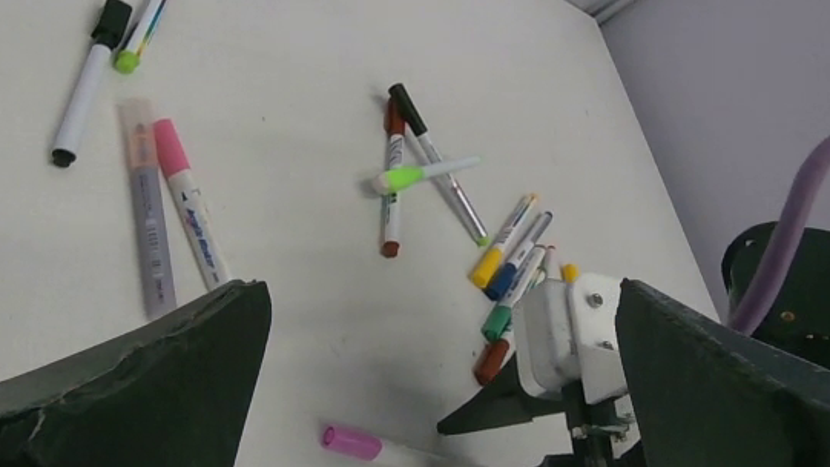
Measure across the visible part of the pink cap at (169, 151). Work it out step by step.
Real span ≈ 2.9 cm
Endpoints: (158, 122), (177, 172)
Span in pixels = √((177 − 158)² + (172 − 122)²) = 53 px
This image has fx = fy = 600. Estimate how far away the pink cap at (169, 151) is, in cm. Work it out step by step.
Distance from the camera = focal length × real span ÷ span in pixels = 600 × 2.9 ÷ 53 = 32.8 cm
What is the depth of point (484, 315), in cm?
44.4
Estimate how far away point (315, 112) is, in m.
0.405
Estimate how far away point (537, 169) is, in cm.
59.6
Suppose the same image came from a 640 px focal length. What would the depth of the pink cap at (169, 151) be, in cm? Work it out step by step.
Distance from the camera = focal length × real span ÷ span in pixels = 640 × 2.9 ÷ 53 = 35.0 cm
